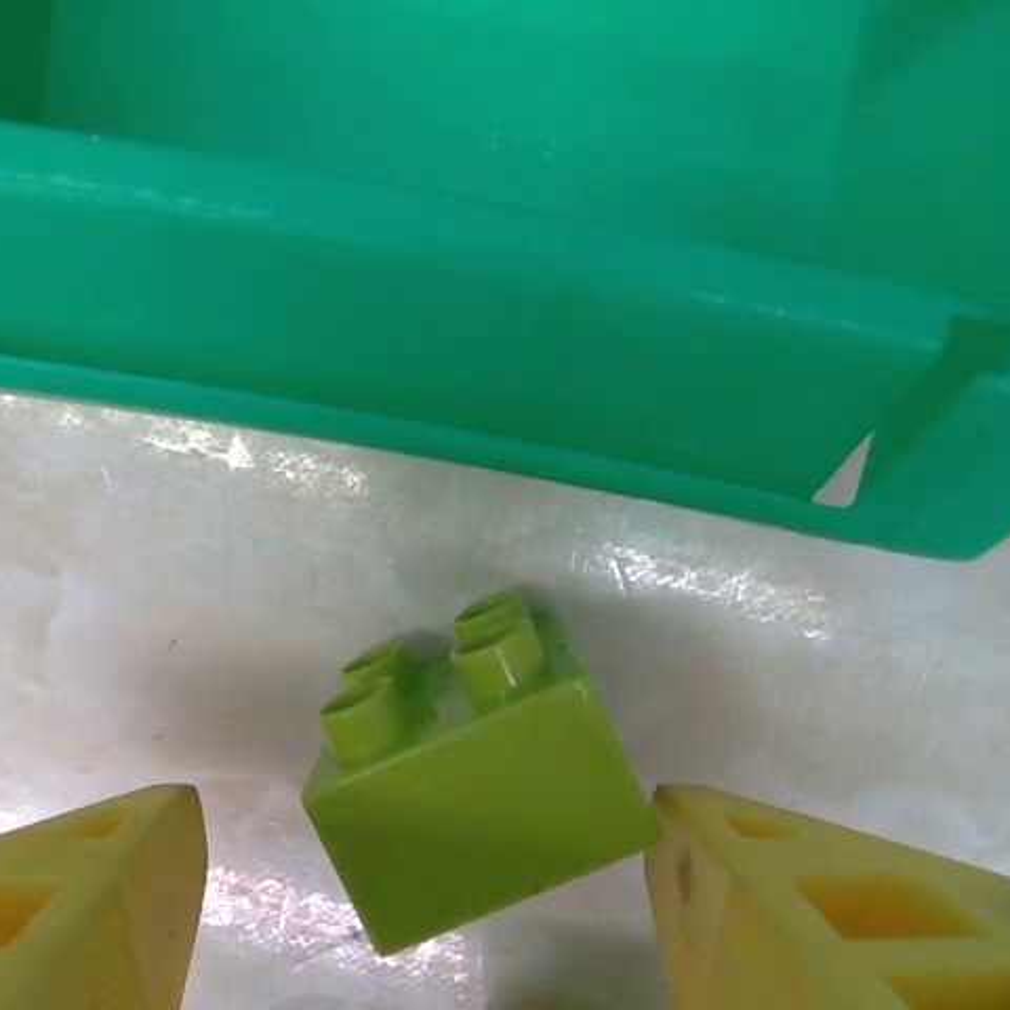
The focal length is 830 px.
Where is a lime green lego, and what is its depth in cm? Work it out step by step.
Pixel: (474, 783)
Edges: (319, 834), (602, 708)
Size in the image = √((602 - 319)² + (834 - 708)²) = 310 px
Physical size ≈ 3.1 cm
Distance = focal length · physical size / size in the image = 830 · 3.1 / 310 = 8.3 cm
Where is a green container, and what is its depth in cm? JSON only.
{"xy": [665, 251], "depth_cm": 6.3}
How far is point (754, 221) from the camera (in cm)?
10.1
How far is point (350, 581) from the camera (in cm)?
11.3
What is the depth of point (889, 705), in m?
0.110
